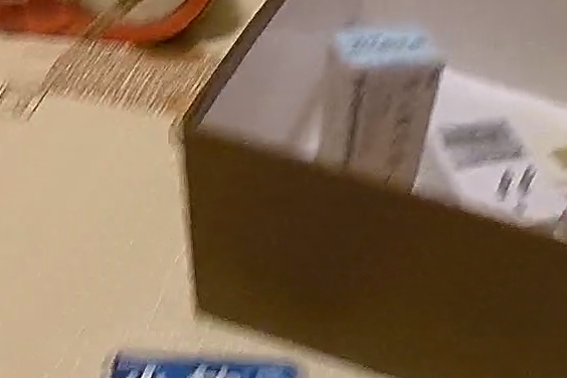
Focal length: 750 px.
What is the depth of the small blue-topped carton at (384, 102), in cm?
30.3
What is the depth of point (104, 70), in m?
0.458
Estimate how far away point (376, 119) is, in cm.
29.3
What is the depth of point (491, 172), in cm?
37.8
